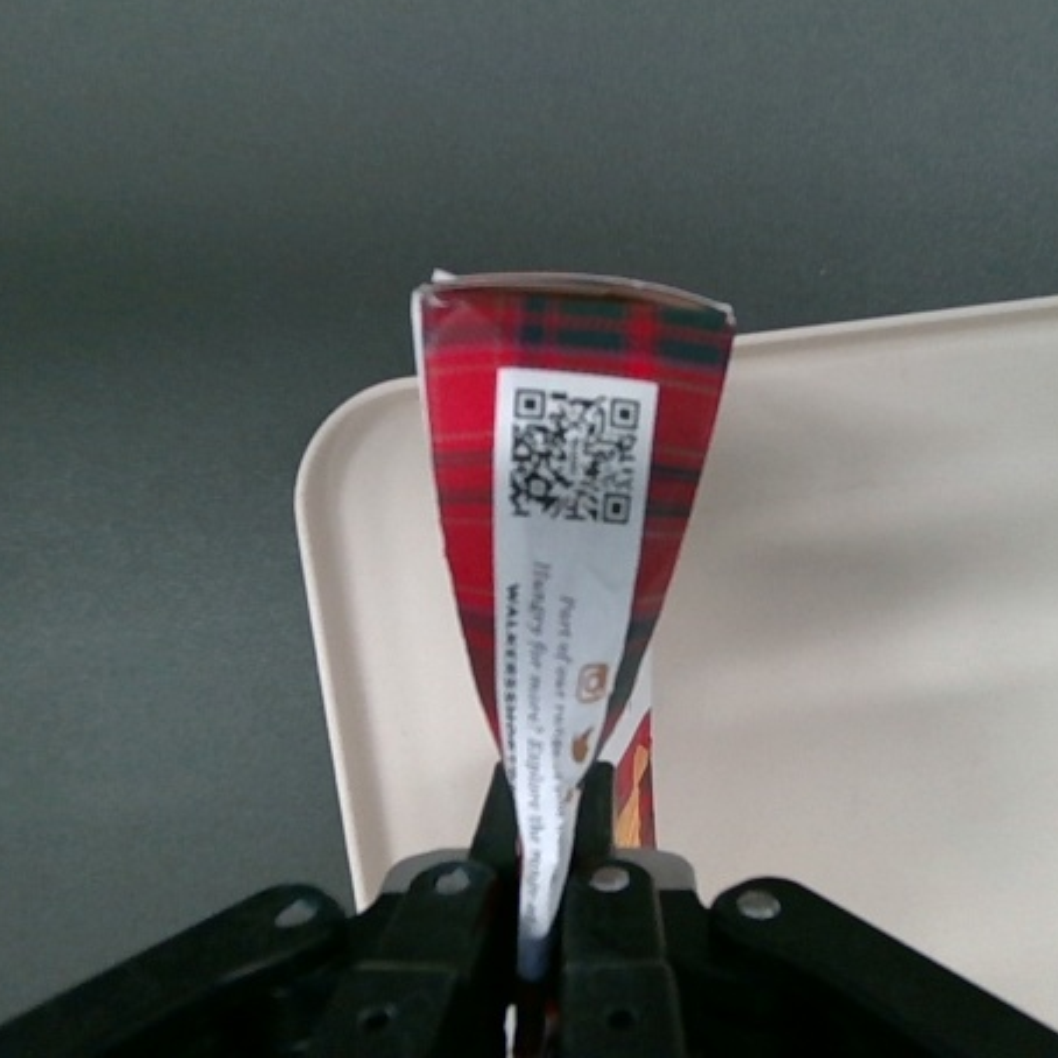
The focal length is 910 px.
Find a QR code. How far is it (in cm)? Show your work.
Position in the image: (572, 441)
Edge pixels: (512, 451), (635, 461)
Size in pixels = sqrt((635 - 512)**2 + (461 - 451)**2) = 123 px
Physical size ~ 1.5 cm
Depth = focal length * physical size / size in pixels = 910 * 1.5 / 123 = 11.1 cm
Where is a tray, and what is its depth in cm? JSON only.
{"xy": [1003, 649], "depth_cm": 27.8}
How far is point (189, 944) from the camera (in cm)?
10.3
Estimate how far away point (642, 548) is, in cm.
11.0
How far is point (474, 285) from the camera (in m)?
0.11
